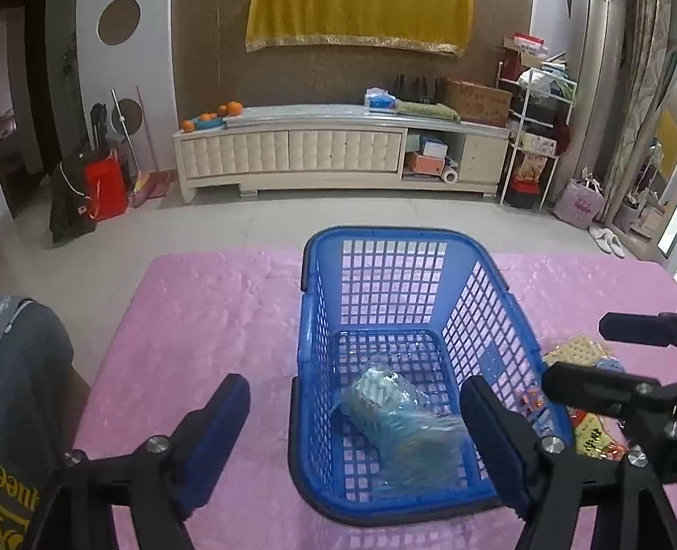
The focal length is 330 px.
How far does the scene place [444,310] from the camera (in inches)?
14.15

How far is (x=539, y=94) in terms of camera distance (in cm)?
122.8

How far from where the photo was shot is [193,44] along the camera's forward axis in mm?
1287

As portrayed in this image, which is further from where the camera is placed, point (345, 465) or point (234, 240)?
point (234, 240)

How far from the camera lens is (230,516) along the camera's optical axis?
0.732ft

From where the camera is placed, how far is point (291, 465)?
0.549 feet

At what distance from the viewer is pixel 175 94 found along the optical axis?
145.7 cm

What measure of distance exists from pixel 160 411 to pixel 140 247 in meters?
1.193

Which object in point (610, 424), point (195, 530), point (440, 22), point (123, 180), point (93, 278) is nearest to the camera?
point (195, 530)

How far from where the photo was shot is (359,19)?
1238 mm

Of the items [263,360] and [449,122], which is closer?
[263,360]

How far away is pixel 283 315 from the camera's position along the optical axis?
16.72 inches

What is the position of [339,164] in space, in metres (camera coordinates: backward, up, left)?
(-1.499, 0.522, -0.004)

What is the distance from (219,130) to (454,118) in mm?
1094

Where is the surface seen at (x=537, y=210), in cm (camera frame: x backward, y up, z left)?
(-161.1, 38.1, -113.1)

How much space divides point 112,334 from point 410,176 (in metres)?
1.475

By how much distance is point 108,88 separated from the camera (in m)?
1.275

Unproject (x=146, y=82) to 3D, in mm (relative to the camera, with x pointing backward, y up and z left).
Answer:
(-1325, 1049, 1047)

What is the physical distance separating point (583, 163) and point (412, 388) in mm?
1904

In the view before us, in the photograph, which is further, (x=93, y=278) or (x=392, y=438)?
(x=93, y=278)

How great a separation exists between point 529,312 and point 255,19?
163.2 centimetres

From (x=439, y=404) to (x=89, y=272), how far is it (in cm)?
144.5

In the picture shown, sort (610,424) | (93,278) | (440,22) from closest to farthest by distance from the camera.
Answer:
(610,424)
(93,278)
(440,22)
